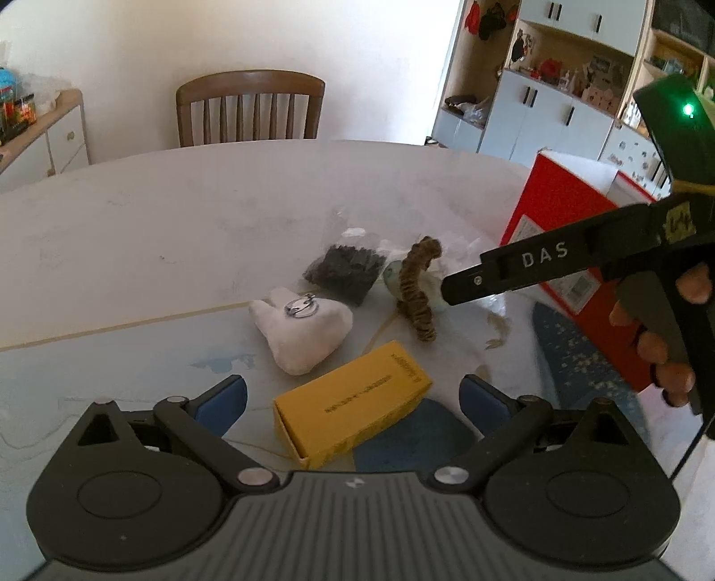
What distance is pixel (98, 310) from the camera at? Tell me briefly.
Roughly 18.2 cm.
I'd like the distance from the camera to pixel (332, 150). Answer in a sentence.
That's 42.3 cm.
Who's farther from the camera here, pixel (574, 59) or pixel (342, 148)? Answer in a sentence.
I'd go with pixel (574, 59).
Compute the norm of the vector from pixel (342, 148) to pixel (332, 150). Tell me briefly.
Estimated: 2.1 cm.
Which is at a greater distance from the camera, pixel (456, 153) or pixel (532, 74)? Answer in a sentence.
Pixel (532, 74) is deeper.
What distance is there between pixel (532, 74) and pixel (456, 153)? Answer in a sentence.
The distance is about 230.3 cm.
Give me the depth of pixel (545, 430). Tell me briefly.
Depth: 7.8 cm.
